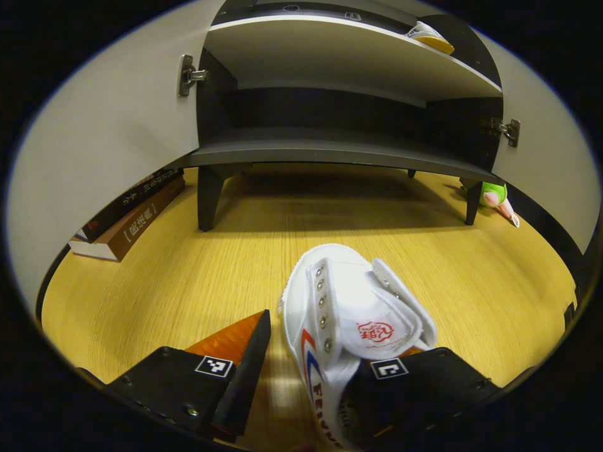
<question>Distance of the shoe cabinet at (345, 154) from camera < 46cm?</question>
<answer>Yes</answer>
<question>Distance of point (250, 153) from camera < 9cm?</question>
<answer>No</answer>
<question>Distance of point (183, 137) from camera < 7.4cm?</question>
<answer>No</answer>
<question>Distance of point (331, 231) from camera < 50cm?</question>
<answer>Yes</answer>
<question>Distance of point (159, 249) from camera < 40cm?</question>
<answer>Yes</answer>
